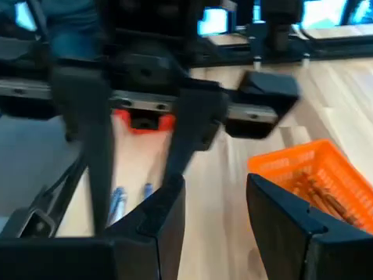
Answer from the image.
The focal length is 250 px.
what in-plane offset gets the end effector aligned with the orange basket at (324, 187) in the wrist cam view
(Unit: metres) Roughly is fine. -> 0.15 meters right and 0.12 meters down, then it's aligned.
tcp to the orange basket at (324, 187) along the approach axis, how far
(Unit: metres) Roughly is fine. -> Close to 0.19 meters.
